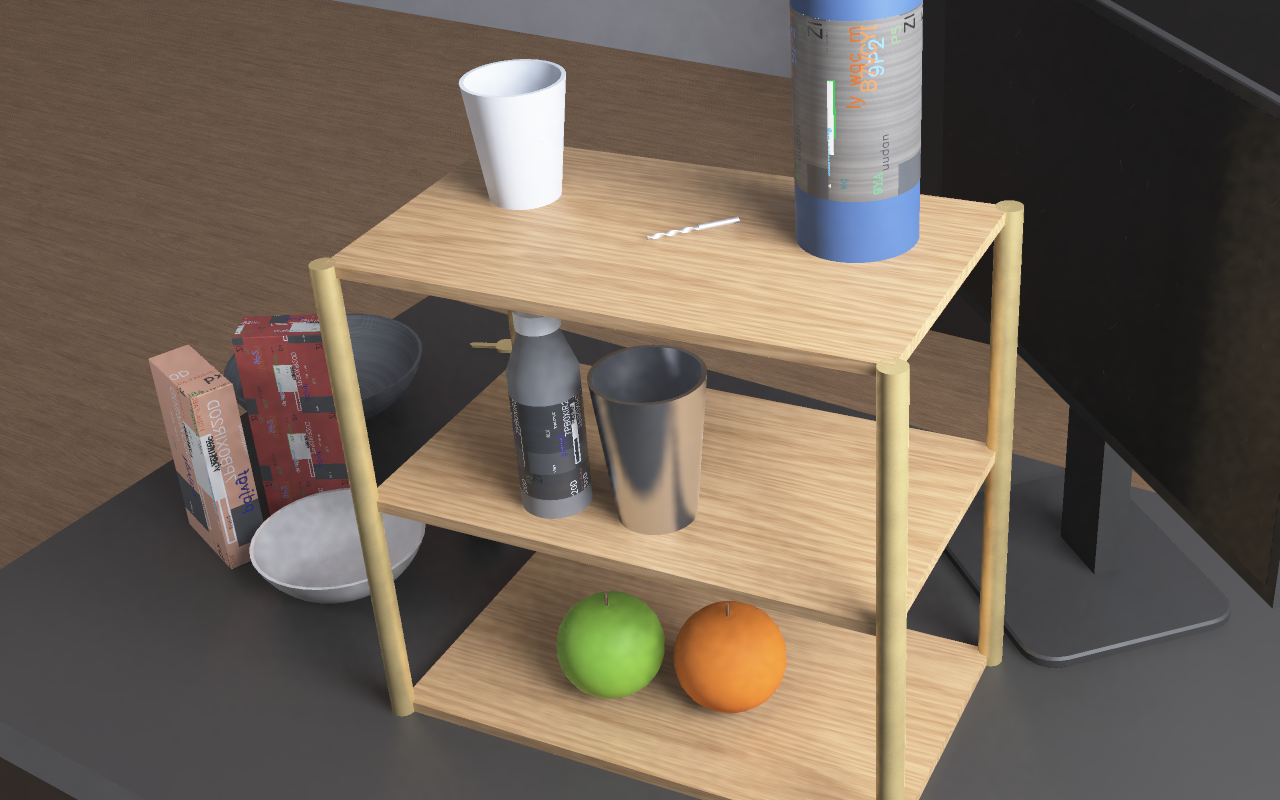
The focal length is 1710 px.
The depth of the key seen at (499, 345) is 1.7 m.
The camera's distance to the box seen at (290, 406) comes out to 1.4 m.
The camera's distance to the spot at pixel (940, 538) comes out to 1.1 m.
In camera coordinates, the monitor seen at (1124, 311) has a depth of 1.2 m.
The distance of the spot at pixel (610, 263) from the monitor seen at (1124, 311) is about 0.4 m.
The camera's distance to the spot at pixel (768, 429) comes out to 1.2 m.
